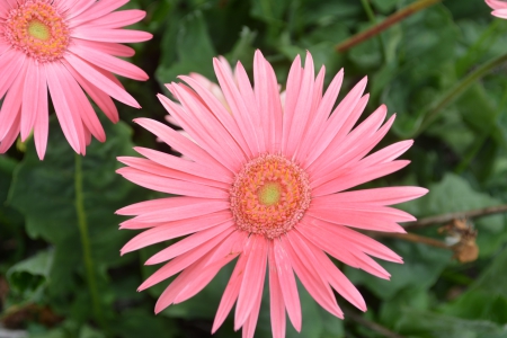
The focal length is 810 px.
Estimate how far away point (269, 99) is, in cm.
25.5
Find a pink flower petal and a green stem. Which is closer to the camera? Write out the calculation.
Pink flower petal: pixel (251, 279), depth ≈ 24.9 cm
Green stem: pixel (86, 241), depth ≈ 32.3 cm
Compare the depths: 24.9 < 32.3
Closer to the camera: pink flower petal
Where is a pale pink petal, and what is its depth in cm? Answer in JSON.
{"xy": [374, 196], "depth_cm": 24.7}
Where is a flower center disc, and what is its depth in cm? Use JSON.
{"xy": [269, 196], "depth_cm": 27.6}
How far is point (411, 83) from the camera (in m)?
0.358
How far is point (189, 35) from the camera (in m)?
0.333
